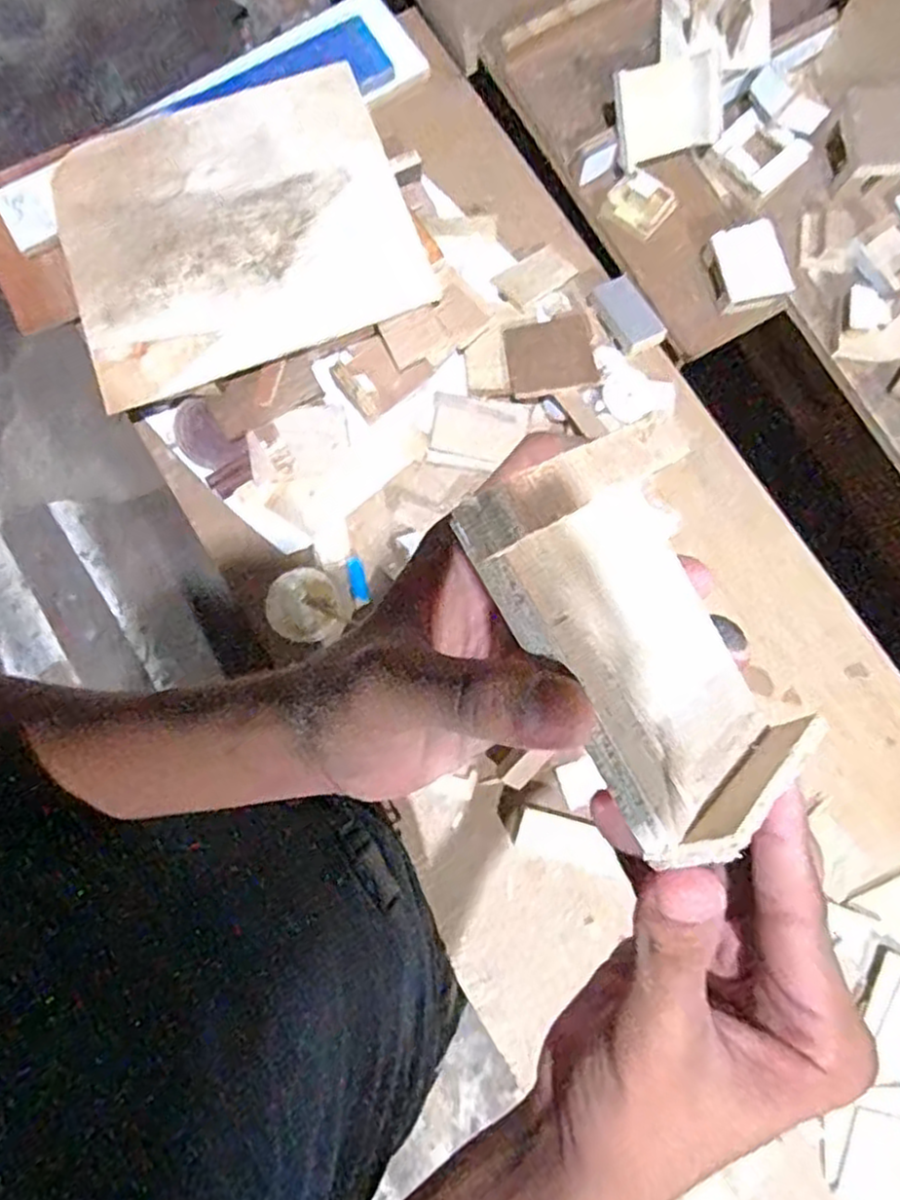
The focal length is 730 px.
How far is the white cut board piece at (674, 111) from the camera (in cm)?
76.6
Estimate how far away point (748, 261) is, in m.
0.76
